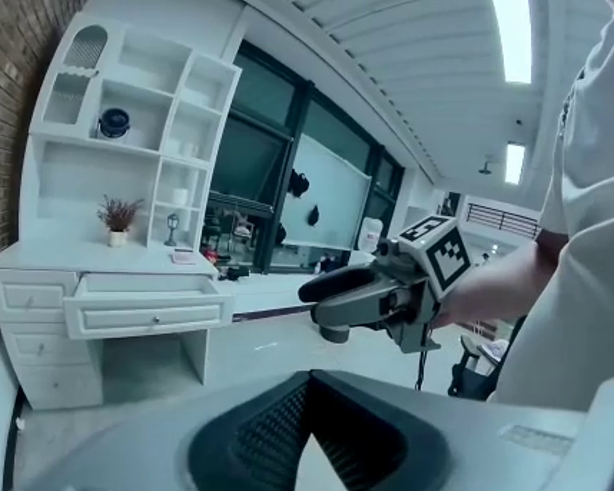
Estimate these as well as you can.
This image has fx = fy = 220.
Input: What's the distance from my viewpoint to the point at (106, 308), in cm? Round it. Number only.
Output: 51
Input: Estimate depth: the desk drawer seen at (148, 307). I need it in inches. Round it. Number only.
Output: 24
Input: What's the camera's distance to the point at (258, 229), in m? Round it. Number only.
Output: 2.38
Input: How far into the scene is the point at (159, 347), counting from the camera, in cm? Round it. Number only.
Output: 127
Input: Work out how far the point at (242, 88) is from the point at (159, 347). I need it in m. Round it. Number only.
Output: 2.36
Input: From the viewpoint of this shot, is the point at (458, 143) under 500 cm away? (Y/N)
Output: Y
